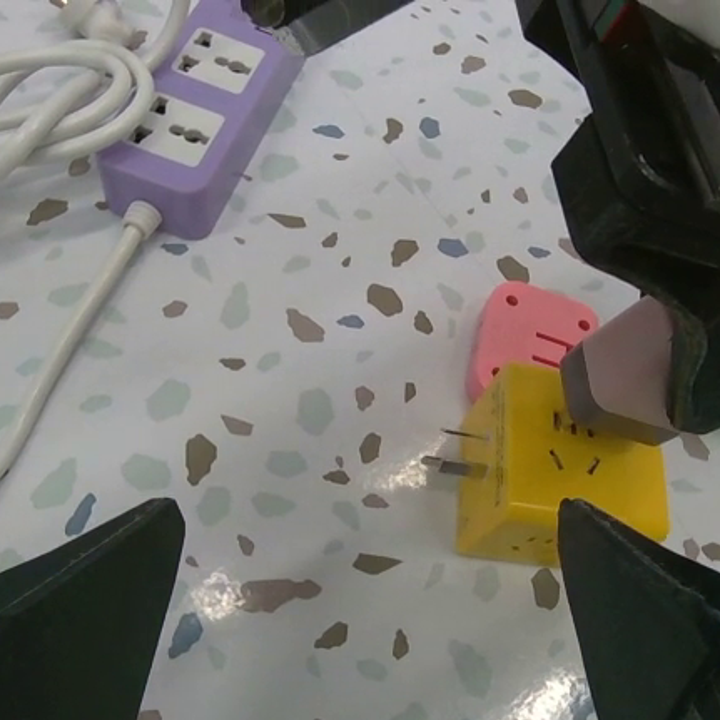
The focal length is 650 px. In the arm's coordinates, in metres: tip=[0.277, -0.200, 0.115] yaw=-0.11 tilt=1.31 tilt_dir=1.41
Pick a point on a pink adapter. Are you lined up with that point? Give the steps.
Pink adapter: pixel (532, 324)
Where the gripper would land if lowered straight down: (324, 598)
Offset right in the picture ≈ 0.085 m
Offset up in the picture ≈ 0.120 m
Picture right, in the arm's axes = (cos(yaw), sin(yaw)) = (cos(-0.11), sin(-0.11)) = (0.994, -0.110)
Picture up, in the arm's axes = (-sin(yaw), cos(yaw)) = (0.110, 0.994)
Move = offset right × picture right + offset up × picture up = 0.085 × (0.994, -0.110) + 0.120 × (0.110, 0.994) = (0.098, 0.110) m
Target = tip + move = (0.277, -0.200) + (0.098, 0.110) = (0.375, -0.090) m
Distance to move = √(0.098² + 0.110²) = 0.147 m
Lined up (within 0.02 m)? 0.147 ≥ 0.02, so no
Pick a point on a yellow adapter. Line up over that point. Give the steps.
Yellow adapter: pixel (528, 455)
Where the gripper would land if lowered straight down: (324, 598)
Offset right in the picture ≈ 0.059 m
Offset up in the picture ≈ 0.038 m
Picture right, in the arm's axes = (cos(yaw), sin(yaw)) = (cos(-0.11), sin(-0.11)) = (0.994, -0.110)
Picture up, in the arm's axes = (-sin(yaw), cos(yaw)) = (0.110, 0.994)
Move = offset right × picture right + offset up × picture up = 0.059 × (0.994, -0.110) + 0.038 × (0.110, 0.994) = (0.063, 0.031) m
Target = tip + move = (0.277, -0.200) + (0.063, 0.031) = (0.340, -0.169) m
Distance to move = √(0.063² + 0.031²) = 0.070 m
Lined up to begin with (within 0.02 m)? 0.070 ≥ 0.02, so no
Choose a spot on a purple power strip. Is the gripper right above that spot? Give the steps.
Purple power strip: pixel (228, 76)
Where the gripper would land if lowered straight down: (324, 598)
Offset right in the picture ≈ -0.060 m
Offset up in the picture ≈ 0.225 m
Picture right, in the arm's axes = (cos(yaw), sin(yaw)) = (cos(-0.11), sin(-0.11)) = (0.994, -0.110)
Picture up, in the arm's axes = (-sin(yaw), cos(yaw)) = (0.110, 0.994)
Move = offset right × picture right + offset up × picture up = -0.060 × (0.994, -0.110) + 0.225 × (0.110, 0.994) = (-0.035, 0.230) m
Target = tip + move = (0.277, -0.200) + (-0.035, 0.230) = (0.242, 0.030) m
Distance to move = √((-0.035)² + 0.230²) = 0.233 m
Lined up (within 0.02 m)? 0.233 ≥ 0.02, so no
